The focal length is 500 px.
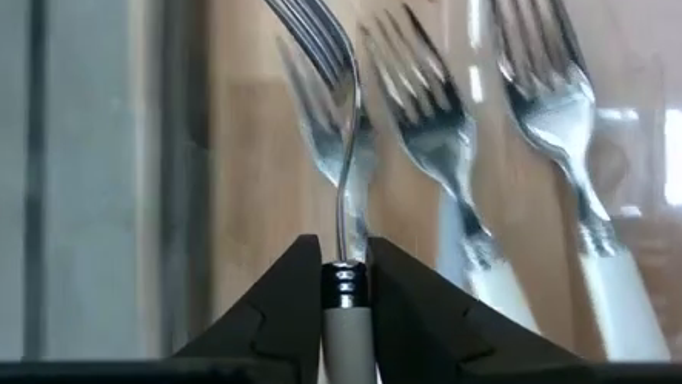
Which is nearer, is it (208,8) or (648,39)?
(648,39)

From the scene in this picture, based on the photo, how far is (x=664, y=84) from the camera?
0.153 m

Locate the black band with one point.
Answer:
(341, 286)

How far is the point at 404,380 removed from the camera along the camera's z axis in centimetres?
8.3

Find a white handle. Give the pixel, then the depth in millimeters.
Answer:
(348, 350), 88 millimeters

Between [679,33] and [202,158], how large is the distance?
0.165 meters

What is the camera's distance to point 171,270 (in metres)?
0.195

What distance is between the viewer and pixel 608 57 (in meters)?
0.157

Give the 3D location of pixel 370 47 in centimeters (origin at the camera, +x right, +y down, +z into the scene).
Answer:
(1.0, -5.1, 17.6)

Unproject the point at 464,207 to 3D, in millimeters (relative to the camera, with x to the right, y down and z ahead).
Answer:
(40, 5, 167)

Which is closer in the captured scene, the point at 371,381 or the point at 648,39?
the point at 371,381

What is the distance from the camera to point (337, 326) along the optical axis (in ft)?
0.292

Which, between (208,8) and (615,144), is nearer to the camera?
(615,144)

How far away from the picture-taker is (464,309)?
74 mm

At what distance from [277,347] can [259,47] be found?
153 mm

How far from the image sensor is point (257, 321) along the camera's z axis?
0.221 feet

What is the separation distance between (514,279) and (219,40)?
5.55 inches

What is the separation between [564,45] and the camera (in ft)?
0.525

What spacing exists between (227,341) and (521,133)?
0.130m
